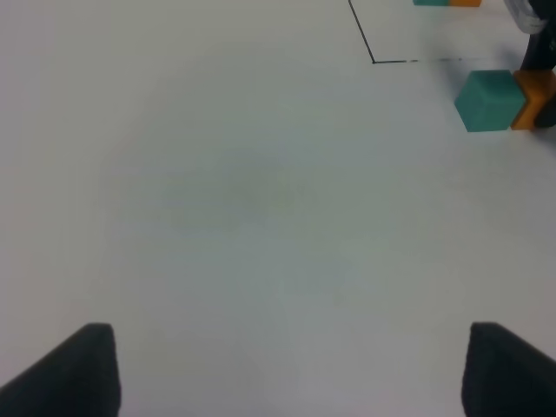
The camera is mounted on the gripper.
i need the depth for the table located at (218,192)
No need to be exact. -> 424 mm
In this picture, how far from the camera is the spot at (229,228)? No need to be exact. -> 405 mm
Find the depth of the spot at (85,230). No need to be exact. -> 390 mm
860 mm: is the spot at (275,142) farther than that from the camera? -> No
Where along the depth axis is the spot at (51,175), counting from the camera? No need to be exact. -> 415 mm
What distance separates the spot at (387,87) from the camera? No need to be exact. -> 521 mm
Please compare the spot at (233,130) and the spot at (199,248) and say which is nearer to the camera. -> The spot at (199,248)
